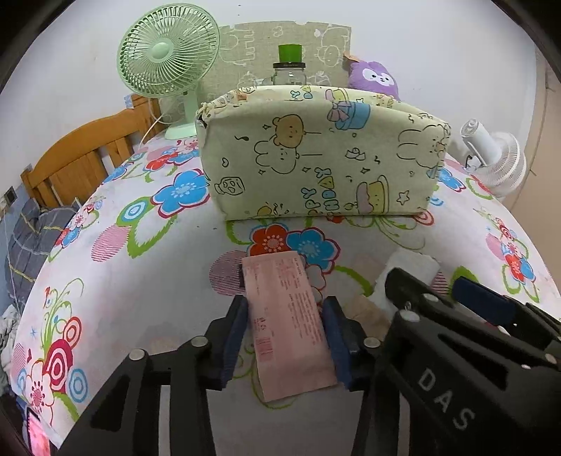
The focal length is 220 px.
Could you figure out which of the surface at column 211, row 394 and the surface at column 156, row 215 is farther away?
surface at column 156, row 215

Distance of the surface at column 451, row 185 from the lens in inches?
9.1

How far is the surface at column 442, row 210 from where the picture was taken in inches?
7.6

Looking at this photo, what's the depth of the surface at column 438, row 248 in inches?
6.1

I wonder if the surface at column 129, row 283 is further away from the camera than the surface at column 409, row 131. Answer yes or no.
yes

Distance, the surface at column 409, row 131 to the surface at column 211, row 394 in inches?
8.2

